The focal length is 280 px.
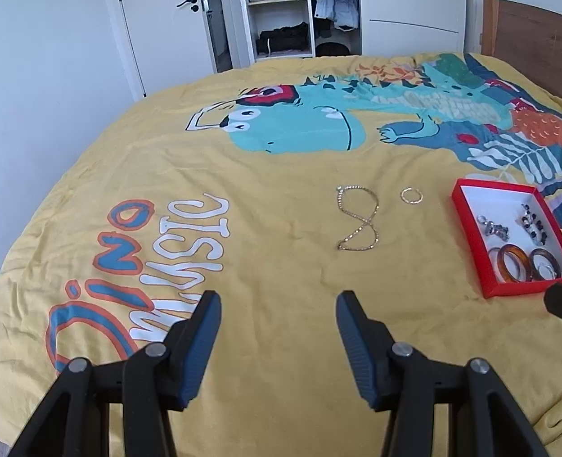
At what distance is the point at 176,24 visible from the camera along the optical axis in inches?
56.45

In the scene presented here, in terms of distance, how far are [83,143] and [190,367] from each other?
6.552 feet

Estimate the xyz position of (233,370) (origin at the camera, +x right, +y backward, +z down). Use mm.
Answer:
(-50, -261, 150)

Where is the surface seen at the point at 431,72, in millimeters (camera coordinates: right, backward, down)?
(629, -894, -647)

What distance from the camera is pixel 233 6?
4.044 ft

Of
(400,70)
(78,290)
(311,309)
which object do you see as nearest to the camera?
(311,309)

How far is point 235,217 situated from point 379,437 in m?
0.36

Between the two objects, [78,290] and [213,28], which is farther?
[213,28]

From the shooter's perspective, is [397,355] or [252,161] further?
[252,161]

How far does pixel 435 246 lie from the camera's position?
1.156 feet

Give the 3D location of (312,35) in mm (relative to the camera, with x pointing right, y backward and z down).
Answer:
(191, -1335, -1137)

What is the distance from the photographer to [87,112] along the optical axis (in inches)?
57.54

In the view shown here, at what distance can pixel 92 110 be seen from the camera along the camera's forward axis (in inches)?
59.11

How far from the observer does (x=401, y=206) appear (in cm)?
41.6

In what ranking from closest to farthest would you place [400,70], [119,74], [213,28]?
1. [400,70]
2. [213,28]
3. [119,74]

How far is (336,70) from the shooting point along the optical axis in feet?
3.11

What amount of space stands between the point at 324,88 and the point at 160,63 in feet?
5.40

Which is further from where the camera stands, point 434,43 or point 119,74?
point 119,74

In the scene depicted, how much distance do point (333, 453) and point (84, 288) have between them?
1.324 ft

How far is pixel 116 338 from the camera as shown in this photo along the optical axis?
285 mm

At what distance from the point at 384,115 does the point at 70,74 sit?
74.52 inches

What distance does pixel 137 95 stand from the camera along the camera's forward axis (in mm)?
1995

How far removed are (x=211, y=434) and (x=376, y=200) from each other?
1.311 ft
